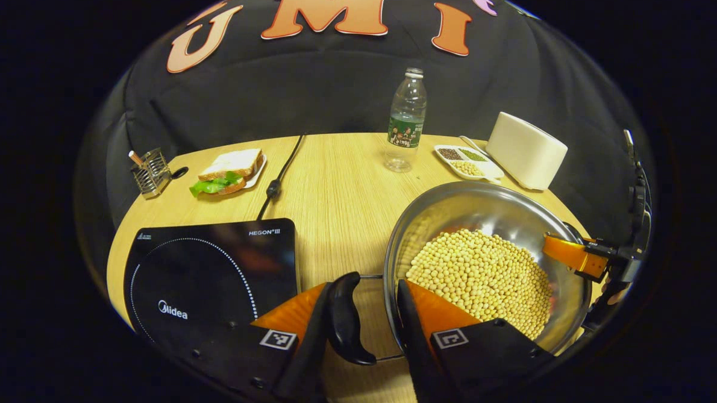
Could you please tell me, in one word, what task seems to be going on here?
Cooking
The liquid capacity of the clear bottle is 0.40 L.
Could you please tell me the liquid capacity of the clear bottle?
0.40 L
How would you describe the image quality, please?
Fairly clear, with fisheye distortion and dark edges
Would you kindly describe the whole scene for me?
A gripper with orange fingers is at a light wooden table, beside a metal pot holding many small, round, pale yellow pieces and a black Midea cooktop. Further back are a sandwich, a metal grater, a clear bottle with a green label, a sectioned white tray and a white boxy object. A dark cloth with large orange letters hangs behind the table.
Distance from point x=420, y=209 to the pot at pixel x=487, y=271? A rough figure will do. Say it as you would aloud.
thirteen centimetres
